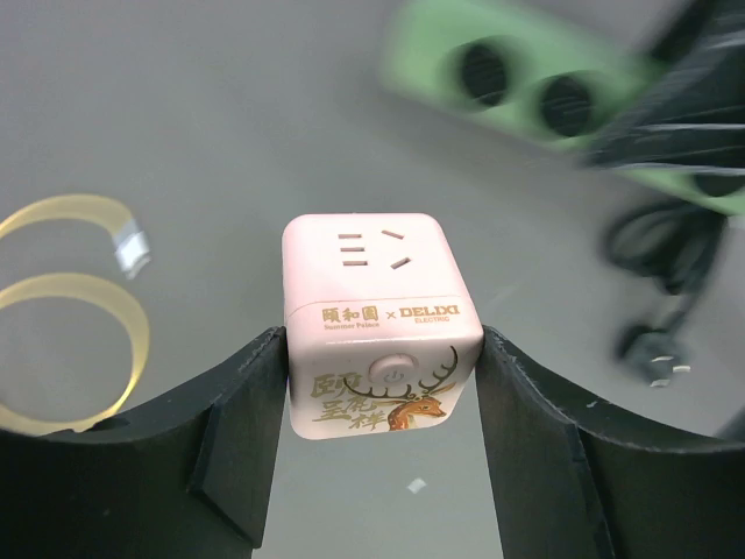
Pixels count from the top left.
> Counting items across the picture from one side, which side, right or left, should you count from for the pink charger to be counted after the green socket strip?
Right.
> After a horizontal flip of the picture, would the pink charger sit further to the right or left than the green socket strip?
Right.
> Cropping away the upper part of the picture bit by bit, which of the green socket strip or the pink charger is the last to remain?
The pink charger.
